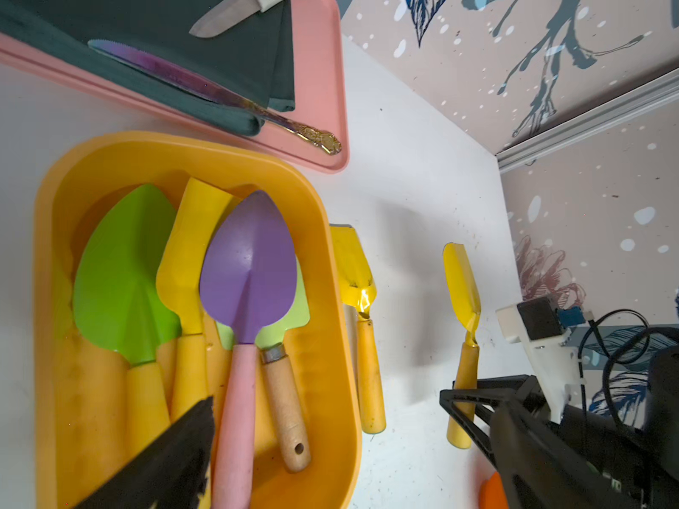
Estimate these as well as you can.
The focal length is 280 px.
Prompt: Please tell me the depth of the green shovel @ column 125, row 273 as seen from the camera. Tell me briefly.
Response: From the lens, the green shovel @ column 125, row 273 is about 0.186 meters away.

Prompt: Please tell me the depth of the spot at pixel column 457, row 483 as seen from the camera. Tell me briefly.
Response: From the lens, the spot at pixel column 457, row 483 is about 0.362 meters away.

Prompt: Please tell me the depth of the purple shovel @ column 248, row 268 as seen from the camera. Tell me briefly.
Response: From the lens, the purple shovel @ column 248, row 268 is about 0.228 meters away.

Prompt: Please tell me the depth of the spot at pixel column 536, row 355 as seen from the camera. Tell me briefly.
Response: From the lens, the spot at pixel column 536, row 355 is about 0.225 meters away.

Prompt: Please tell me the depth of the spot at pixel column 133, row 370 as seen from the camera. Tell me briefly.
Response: From the lens, the spot at pixel column 133, row 370 is about 0.181 meters away.

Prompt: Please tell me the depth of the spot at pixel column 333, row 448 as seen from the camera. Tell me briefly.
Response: From the lens, the spot at pixel column 333, row 448 is about 0.220 meters away.

